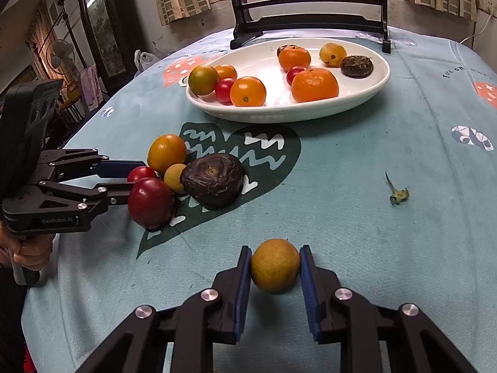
Someone ordered these by distance from the lens, farthest first: the small yellow fruit seen at (x=274, y=259), then the dark wrinkled fruit seen at (x=212, y=179). Is that wrong or correct?
A. wrong
B. correct
A
If the only one of the dark wrinkled fruit seen at (x=212, y=179) and the small yellow fruit seen at (x=274, y=259) left unmoved is the one nearest the lens, is the dark wrinkled fruit seen at (x=212, y=179) left unmoved?
A. yes
B. no
B
In a y-up frame laid over the photo, is the y component of the offset vector from the small orange fruit seen at (x=248, y=91) toward the small yellow fruit seen at (x=274, y=259) negative or positive?
A. positive
B. negative
B
